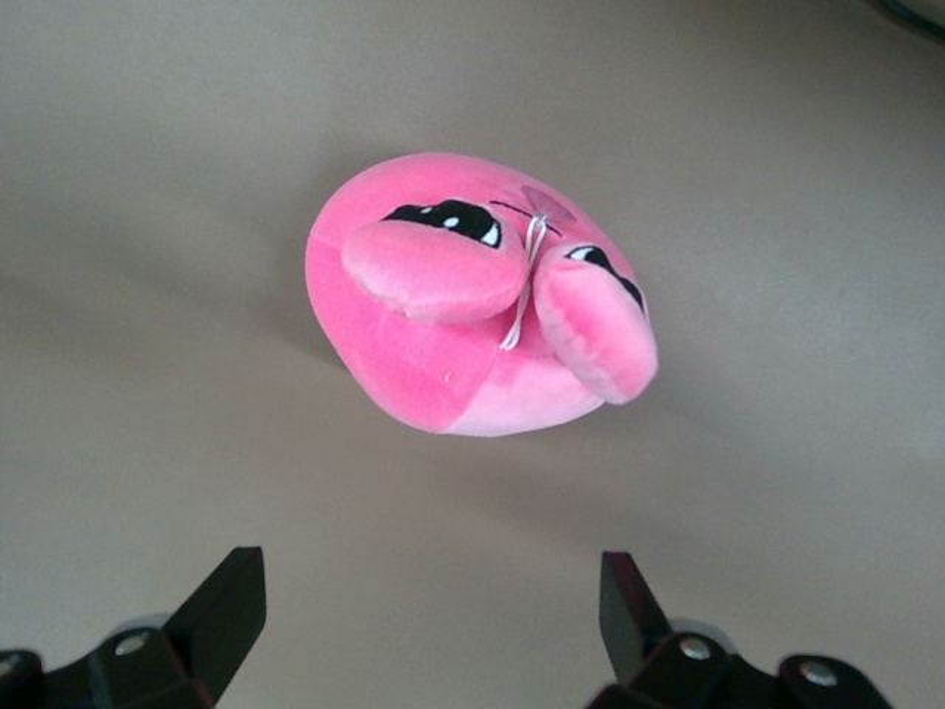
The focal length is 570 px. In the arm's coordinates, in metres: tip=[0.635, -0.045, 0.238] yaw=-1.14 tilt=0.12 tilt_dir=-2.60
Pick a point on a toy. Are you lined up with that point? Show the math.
Toy: at (474, 302)
Spot straight below the gripper: (447, 435)
Gap right in the image: about 0.012 m
Gap up in the image: about 0.072 m
Image right, in the arm's axes = (cos(yaw), sin(yaw)) = (cos(-1.14), sin(-1.14)) = (0.418, -0.909)
Image up, in the arm's axes = (-sin(yaw), cos(yaw)) = (0.909, 0.418)
Move = gap right * image right + gap up * image up = 0.012 * (0.418, -0.909) + 0.072 * (0.909, 0.418) = (0.070, 0.019) m
New position = tip + move = (0.635, -0.045) + (0.070, 0.019) = (0.705, -0.026) m
Length of the move = sqrt(0.070^2 + 0.019^2) = 0.073 m
Lined up (within 0.02 m)? 0.073 >= 0.02, so no
